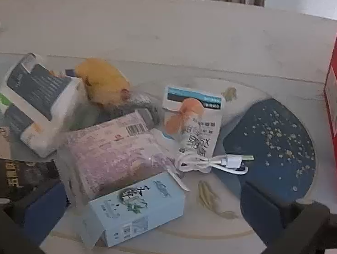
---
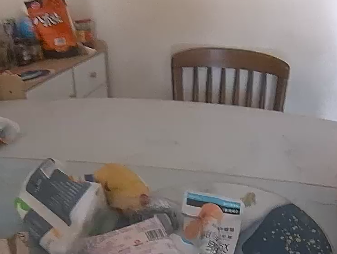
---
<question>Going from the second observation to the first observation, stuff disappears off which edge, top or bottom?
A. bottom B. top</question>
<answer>B. top</answer>
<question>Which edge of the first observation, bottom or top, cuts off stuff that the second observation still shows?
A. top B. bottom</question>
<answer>A. top</answer>
